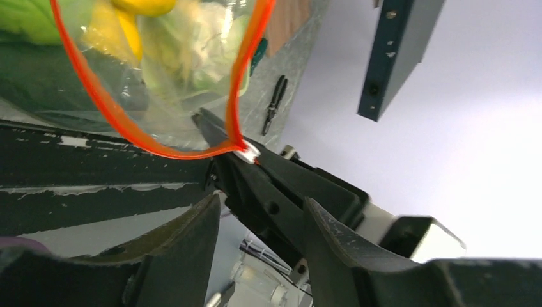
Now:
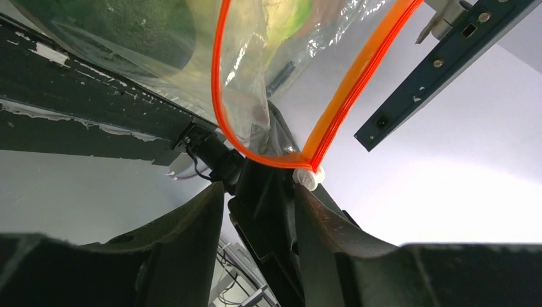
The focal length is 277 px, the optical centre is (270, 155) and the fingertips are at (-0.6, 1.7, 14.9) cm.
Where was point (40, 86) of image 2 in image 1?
[75, 168]
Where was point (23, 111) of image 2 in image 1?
[70, 192]
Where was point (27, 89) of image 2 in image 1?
[67, 174]
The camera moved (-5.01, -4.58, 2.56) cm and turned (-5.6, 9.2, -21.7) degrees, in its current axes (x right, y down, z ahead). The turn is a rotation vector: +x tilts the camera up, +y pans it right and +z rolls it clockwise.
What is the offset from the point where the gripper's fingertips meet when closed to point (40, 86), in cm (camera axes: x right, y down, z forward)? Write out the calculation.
Match in image 1: (75, 168)
Lens distortion: small
Without the rotation = (75, 168) rotated by (5.6, -9.2, 21.7) degrees = (13, 48)
Disparity in y = 48 - 86 = -38 px
Pixels from centre = 48 - 155 = -107 px
Depth = (focal length * move down - pixels from centre * move ahead) / disparity = (277 * (-4.58) - (-107) * 2.56) / (-38) = (-1268.66 - (-273.92)) / (-38) = -994.74 / (-38) = 26.2 cm
Right of the camera: about -22.1 cm
Down from the camera: about -6.6 cm
From the fingertips = (right, down, depth) - fingertips = (-22.1, -6.6, 26.2) - (-0.6, 1.7, 14.9) = (-21.5, -8.3, 11.3) cm
Between the fingers? no
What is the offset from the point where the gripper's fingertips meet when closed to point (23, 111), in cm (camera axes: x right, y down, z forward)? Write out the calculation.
Match in image 1: (70, 192)
Lens distortion: small
Without the rotation = (70, 192) rotated by (5.6, -9.2, 21.7) degrees = (-2, 71)
Disparity in y = 71 - 111 = -40 px
Pixels from centre = 71 - 155 = -84 px
Depth = (focal length * move down - pixels from centre * move ahead) / disparity = (277 * (-4.58) - (-84) * 2.56) / (-40) = (-1268.66 - (-215.04)) / (-40) = -1053.62 / (-40) = 26.3 cm
Right of the camera: about -23.7 cm
Down from the camera: about -4.2 cm
From the fingertips = (right, down, depth) - fingertips = (-23.7, -4.2, 26.3) - (-0.6, 1.7, 14.9) = (-23.1, -5.9, 11.4) cm
Between the fingers? no
